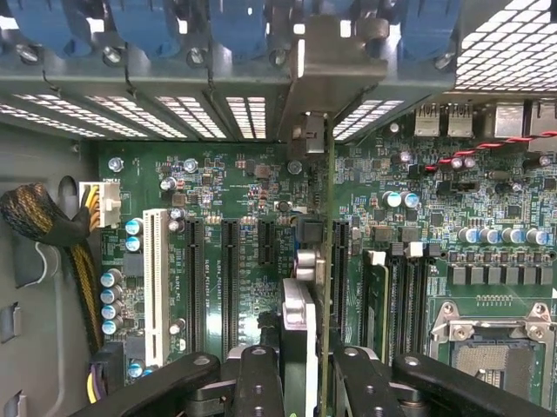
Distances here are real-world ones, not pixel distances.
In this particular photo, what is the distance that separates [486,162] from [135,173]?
0.660 feet

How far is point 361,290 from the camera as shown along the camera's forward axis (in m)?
0.199

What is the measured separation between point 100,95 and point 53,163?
0.087m

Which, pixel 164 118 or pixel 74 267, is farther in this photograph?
pixel 74 267

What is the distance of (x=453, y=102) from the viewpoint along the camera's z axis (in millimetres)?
171

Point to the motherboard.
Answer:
[261, 190]

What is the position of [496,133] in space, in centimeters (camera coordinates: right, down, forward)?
(10.9, -4.0, 16.9)

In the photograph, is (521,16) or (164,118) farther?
(164,118)

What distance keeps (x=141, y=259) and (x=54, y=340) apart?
5.5 centimetres

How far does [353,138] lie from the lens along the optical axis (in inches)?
7.09

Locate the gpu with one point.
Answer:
(324, 287)

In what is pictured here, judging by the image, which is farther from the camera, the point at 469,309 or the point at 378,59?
the point at 469,309

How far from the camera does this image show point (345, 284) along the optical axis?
0.639ft

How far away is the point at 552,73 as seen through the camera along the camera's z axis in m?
0.134

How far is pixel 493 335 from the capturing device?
20.2 cm

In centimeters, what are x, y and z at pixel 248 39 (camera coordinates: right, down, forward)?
(-0.6, -3.8, 7.5)

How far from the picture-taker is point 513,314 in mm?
203

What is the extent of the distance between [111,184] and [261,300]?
0.341 feet

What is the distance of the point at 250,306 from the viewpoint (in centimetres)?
19.8
